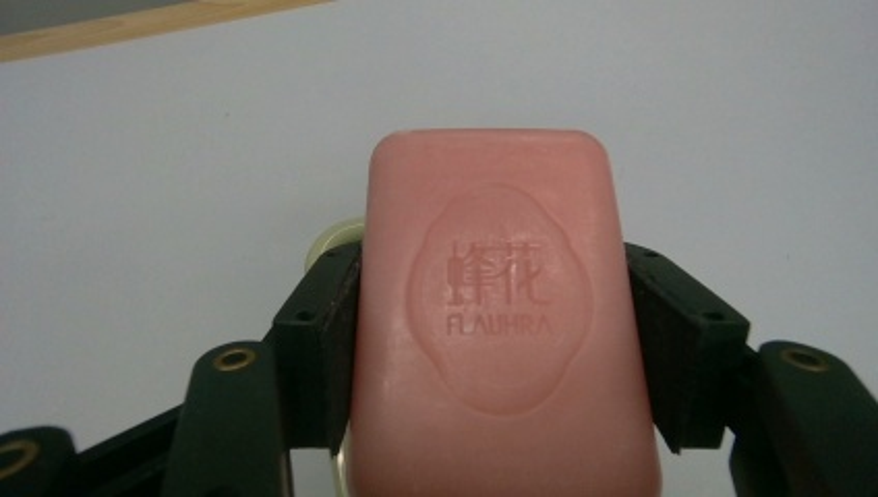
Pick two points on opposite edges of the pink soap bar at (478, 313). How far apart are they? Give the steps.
Physical size ≈ 4.5 cm
Endpoints: (361, 313), (632, 313)
Size in pixels = 632 - 361 = 271 px
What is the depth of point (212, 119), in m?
0.24
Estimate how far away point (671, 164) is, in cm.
22.3
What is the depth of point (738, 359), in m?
0.06
